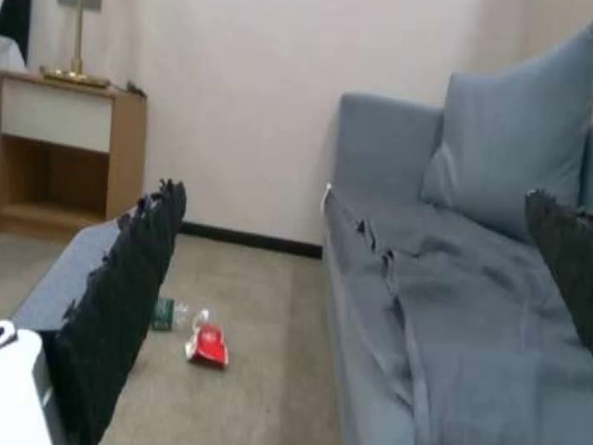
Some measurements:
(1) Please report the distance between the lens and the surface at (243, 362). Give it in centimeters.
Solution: 107.5
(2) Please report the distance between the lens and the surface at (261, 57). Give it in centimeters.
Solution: 177.1
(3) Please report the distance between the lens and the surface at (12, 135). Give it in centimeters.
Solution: 153.3
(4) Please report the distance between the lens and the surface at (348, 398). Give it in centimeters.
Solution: 56.8
